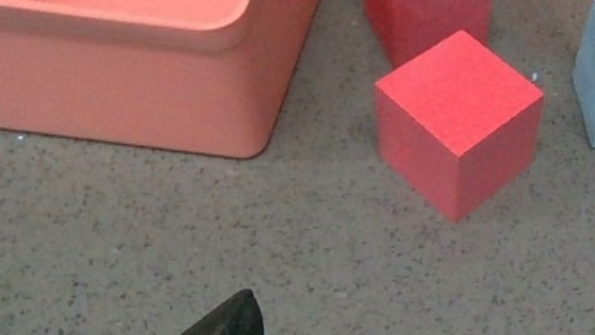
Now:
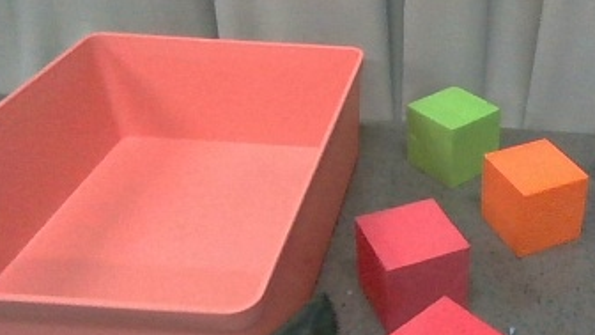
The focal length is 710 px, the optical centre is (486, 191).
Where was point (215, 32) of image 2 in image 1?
out of view
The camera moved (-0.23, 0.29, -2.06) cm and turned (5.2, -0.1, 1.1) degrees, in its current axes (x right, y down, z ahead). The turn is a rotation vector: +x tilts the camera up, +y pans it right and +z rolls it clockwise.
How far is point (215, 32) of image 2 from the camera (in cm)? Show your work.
Same point in image 1: out of view, so can't triangulate
Depth ≈ 70.7 cm
